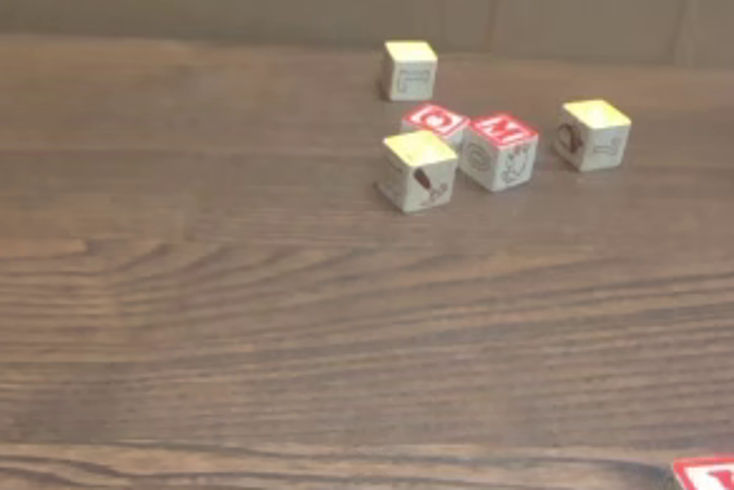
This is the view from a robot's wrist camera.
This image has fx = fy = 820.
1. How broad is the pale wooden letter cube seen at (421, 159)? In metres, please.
0.037 m
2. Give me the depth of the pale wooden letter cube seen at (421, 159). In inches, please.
16.7 in
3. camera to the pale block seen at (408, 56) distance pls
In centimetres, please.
53.7 cm
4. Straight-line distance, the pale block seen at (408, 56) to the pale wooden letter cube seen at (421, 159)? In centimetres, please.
13.0 cm
